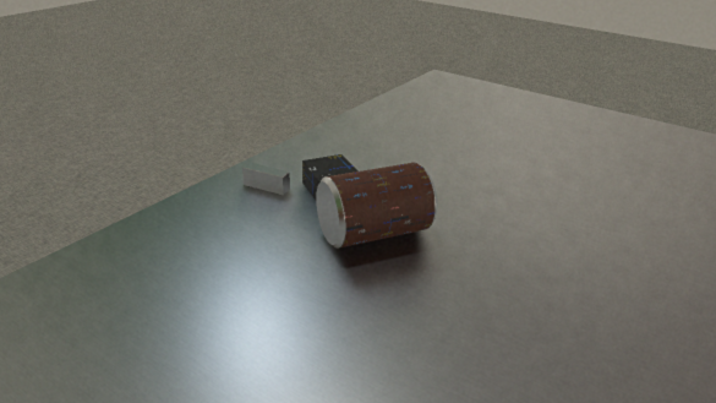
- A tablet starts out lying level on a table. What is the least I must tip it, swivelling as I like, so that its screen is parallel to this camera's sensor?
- roughly 60 deg
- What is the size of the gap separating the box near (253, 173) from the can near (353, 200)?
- roughly 7.8cm
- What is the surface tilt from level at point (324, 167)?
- roughly 0 deg
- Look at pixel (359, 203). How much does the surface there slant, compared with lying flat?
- roughly 52 deg
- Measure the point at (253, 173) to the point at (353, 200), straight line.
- roughly 18.2cm
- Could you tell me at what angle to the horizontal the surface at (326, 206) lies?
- roughly 90 deg
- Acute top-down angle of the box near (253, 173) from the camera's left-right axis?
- roughly 23 deg
